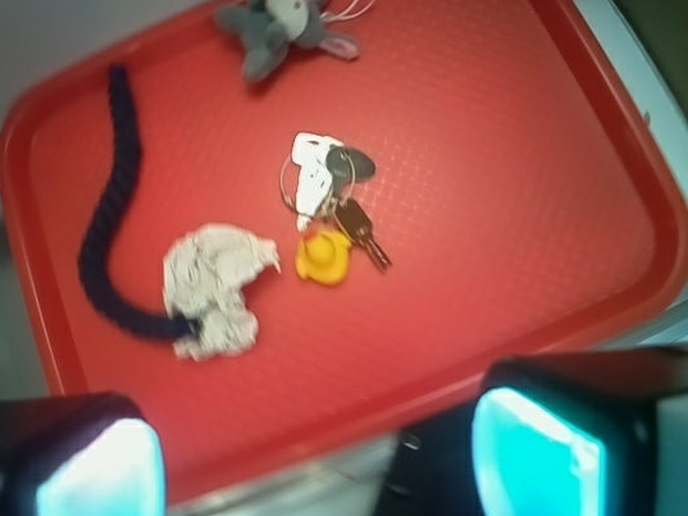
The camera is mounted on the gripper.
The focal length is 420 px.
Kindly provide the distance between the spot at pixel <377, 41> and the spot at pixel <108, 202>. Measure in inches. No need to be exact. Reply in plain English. Close to 8 in.
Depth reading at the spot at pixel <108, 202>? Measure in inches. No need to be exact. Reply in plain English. Somewhere near 10 in.
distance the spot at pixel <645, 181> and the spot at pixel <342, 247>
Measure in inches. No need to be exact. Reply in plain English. Approximately 8 in.
